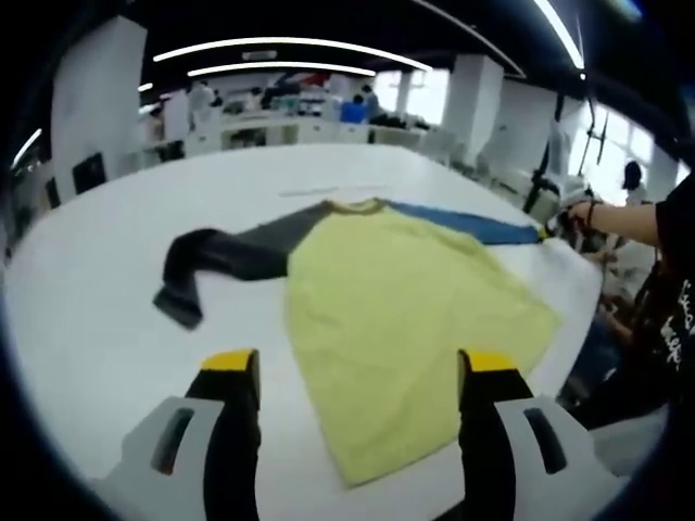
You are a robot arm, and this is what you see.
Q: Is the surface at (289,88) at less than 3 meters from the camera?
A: No.
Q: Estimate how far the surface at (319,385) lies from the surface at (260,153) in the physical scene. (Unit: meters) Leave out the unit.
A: 0.88
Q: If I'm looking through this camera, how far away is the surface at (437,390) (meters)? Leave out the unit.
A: 0.18
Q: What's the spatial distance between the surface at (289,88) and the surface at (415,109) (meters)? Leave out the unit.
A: 3.26
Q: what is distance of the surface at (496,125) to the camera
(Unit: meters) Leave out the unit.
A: 3.66
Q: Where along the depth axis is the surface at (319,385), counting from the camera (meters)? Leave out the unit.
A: 0.17
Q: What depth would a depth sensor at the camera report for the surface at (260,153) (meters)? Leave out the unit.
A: 0.79
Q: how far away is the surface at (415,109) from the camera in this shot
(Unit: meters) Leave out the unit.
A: 4.77
